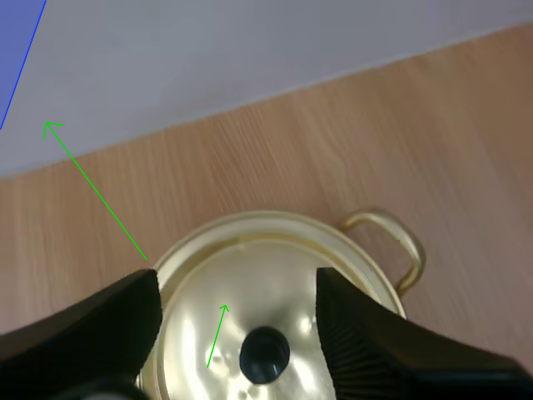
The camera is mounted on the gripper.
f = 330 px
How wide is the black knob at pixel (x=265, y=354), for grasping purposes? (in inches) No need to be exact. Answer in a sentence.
The black knob at pixel (x=265, y=354) is roughly 1 inch across.
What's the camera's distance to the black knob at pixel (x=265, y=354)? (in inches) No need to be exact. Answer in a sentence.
The black knob at pixel (x=265, y=354) has a depth from the camera of 6 inches.
